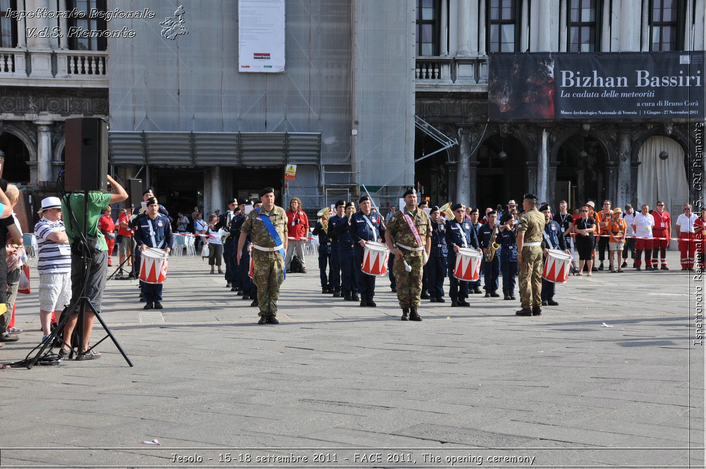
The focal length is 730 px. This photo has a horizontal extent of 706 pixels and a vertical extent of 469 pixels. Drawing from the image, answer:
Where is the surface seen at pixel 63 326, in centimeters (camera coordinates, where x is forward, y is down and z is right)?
(685, 86, -270)

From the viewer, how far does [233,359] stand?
7086 millimetres

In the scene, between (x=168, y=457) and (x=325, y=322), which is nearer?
(x=168, y=457)

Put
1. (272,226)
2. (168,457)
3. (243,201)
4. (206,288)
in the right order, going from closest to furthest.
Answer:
(168,457) < (272,226) < (206,288) < (243,201)

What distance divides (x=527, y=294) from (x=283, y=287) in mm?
5711

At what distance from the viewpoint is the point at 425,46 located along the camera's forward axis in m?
29.0

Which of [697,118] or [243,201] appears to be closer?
[243,201]

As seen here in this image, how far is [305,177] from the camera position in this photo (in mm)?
26062

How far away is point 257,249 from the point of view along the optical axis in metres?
9.63

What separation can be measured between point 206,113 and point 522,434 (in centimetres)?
2274

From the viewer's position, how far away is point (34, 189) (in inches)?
1025

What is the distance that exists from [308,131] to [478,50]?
781 centimetres

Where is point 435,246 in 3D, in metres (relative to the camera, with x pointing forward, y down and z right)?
(12.59, 0.20, 1.42)

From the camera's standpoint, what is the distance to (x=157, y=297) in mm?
11234

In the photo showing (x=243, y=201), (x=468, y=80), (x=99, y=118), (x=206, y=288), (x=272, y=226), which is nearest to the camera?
(x=99, y=118)

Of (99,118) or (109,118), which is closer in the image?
(99,118)

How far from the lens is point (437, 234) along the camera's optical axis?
41.3 ft

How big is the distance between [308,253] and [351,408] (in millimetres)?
19635

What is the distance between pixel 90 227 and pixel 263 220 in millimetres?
2986

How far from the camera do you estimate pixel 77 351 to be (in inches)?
280

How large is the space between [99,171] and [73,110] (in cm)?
2155

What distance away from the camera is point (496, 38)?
29.1m

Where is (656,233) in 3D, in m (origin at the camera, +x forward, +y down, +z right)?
(20.16, -0.04, 8.35)
